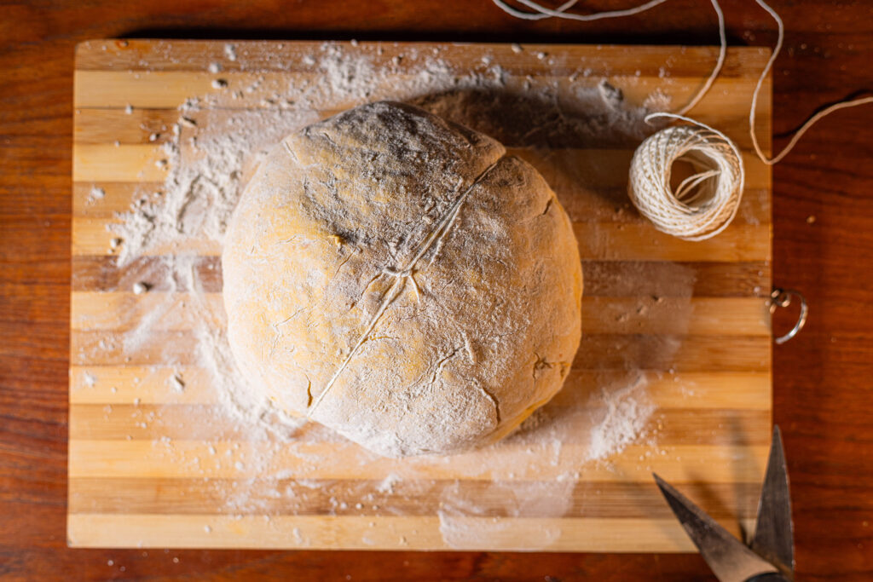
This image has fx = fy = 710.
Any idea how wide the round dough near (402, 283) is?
15.7 cm or so.

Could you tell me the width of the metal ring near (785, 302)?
2.7 cm, roughly.

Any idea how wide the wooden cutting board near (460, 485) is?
My estimate is 37.6 cm.

